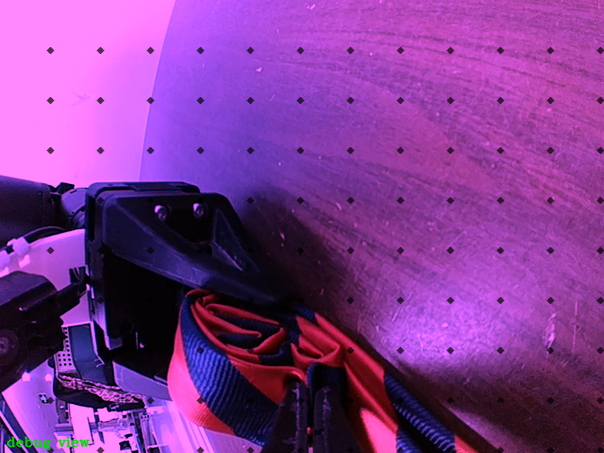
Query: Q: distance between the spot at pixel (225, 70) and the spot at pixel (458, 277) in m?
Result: 0.195 metres.
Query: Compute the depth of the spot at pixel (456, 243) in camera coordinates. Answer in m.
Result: 0.069 metres.
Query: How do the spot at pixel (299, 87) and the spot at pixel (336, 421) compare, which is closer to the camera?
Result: The spot at pixel (336, 421).
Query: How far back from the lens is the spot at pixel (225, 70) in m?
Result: 0.196 metres.
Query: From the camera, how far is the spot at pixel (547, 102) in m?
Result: 0.049 metres.
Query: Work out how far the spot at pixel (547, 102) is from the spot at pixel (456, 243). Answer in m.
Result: 0.038 metres.
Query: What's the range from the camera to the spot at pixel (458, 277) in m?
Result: 0.068 metres.
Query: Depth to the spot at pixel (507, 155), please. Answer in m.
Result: 0.058 metres.
